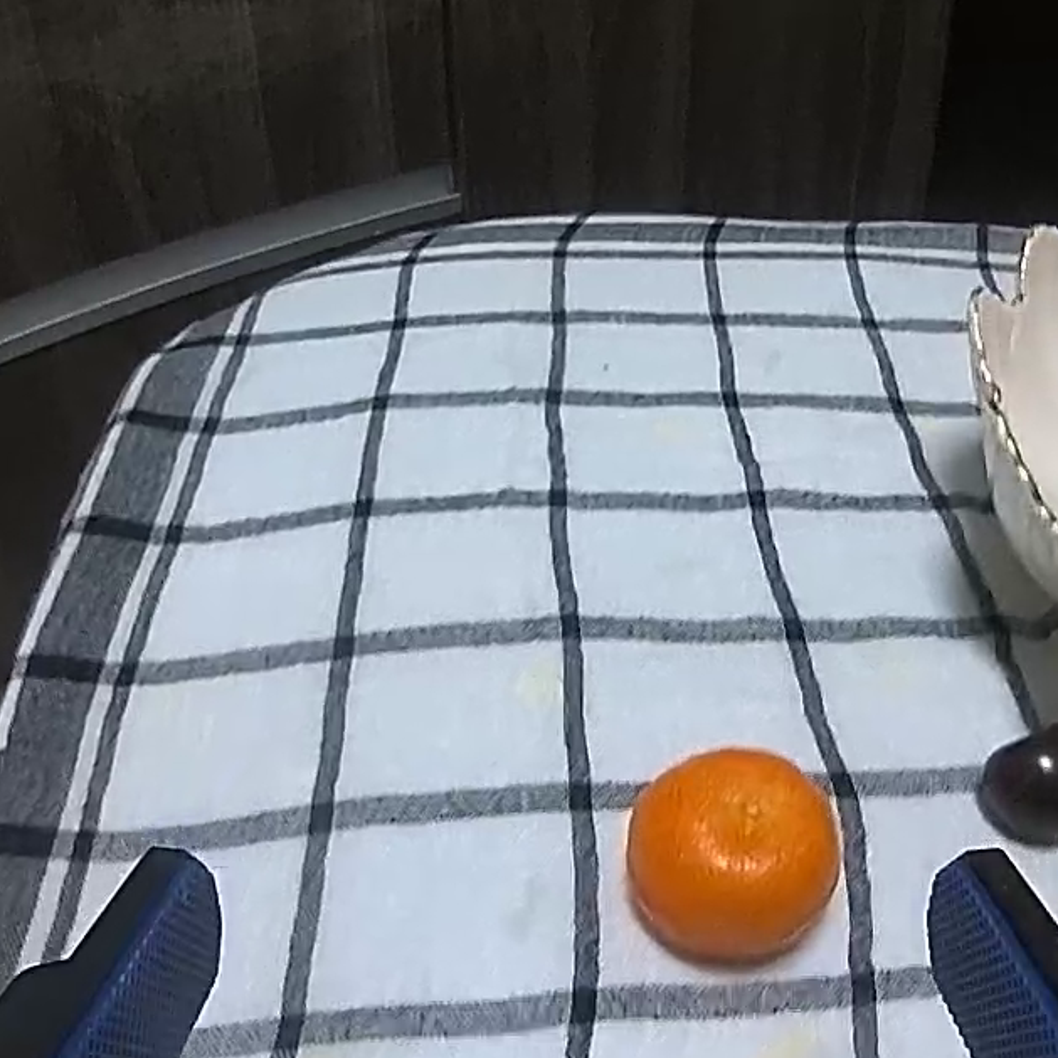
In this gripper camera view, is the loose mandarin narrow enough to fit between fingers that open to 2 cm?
No.
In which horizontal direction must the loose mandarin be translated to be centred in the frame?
Left.
